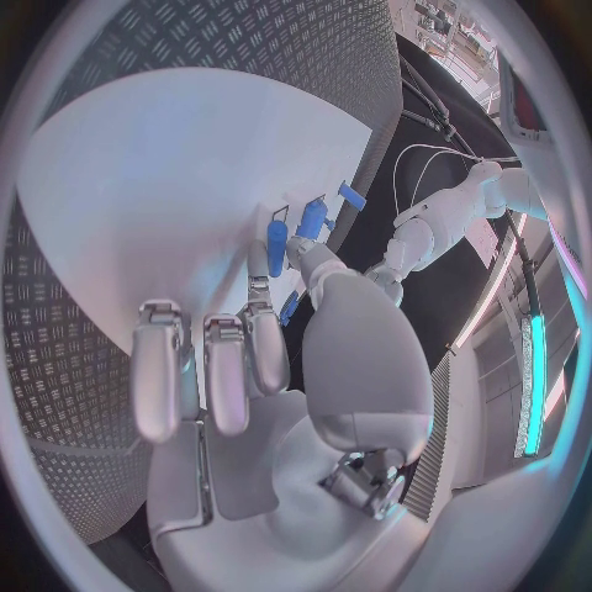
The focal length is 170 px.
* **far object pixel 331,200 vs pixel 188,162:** Pixel 331,200.
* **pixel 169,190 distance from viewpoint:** 5.3 centimetres.
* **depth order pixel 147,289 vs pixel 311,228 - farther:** Pixel 311,228.
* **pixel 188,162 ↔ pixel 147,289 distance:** 5.2 centimetres.
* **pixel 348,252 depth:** 92.7 centimetres.
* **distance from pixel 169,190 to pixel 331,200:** 23.1 centimetres.
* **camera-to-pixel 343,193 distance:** 22.4 centimetres.
